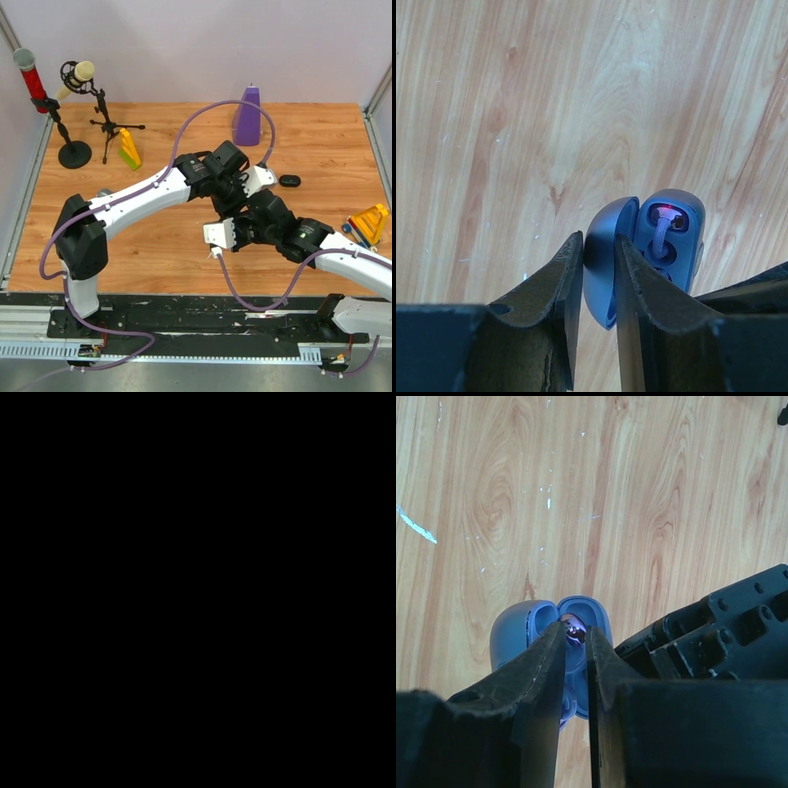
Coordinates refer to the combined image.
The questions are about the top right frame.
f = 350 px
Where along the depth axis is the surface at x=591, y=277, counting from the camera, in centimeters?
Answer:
14.7 cm
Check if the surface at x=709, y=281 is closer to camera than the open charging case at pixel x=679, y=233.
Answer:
No
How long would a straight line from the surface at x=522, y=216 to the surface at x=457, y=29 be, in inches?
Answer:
5.7 in
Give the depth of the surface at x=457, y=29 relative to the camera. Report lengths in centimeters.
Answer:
25.4 cm
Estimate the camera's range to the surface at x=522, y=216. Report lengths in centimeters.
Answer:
28.6 cm
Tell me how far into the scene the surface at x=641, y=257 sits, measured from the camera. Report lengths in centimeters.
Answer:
11.4 cm
